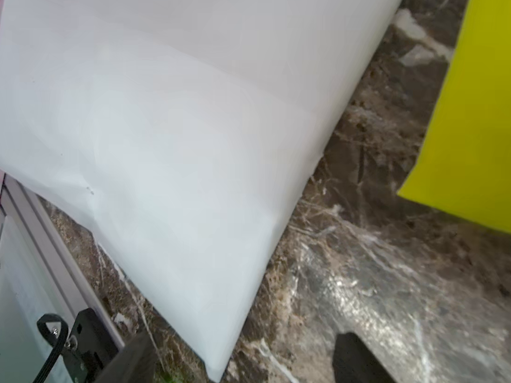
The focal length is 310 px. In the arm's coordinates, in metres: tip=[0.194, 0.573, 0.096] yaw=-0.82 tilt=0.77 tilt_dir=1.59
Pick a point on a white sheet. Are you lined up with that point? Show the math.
White sheet: at (194, 21)
Going straight down, the gripper lands at: (333, 283)
Offset right in the picture ≈ -0.062 m
Offset up in the picture ≈ 0.129 m
Picture right, in the arm's axes = (cos(yaw), sin(yaw)) = (cos(-0.82), sin(-0.82)) = (0.682, -0.731)
Picture up, in the arm's axes = (-sin(yaw), cos(yaw)) = (0.731, 0.682)
Move = offset right × picture right + offset up × picture up = -0.062 × (0.682, -0.731) + 0.129 × (0.731, 0.682) = (0.052, 0.133) m
Goal = tip + move = (0.194, 0.573) + (0.052, 0.133) = (0.246, 0.706) m
Length of the move = √(0.052² + 0.133²) = 0.143 m
Lined up (within 0.02 m)? 0.143 ≥ 0.02, so no
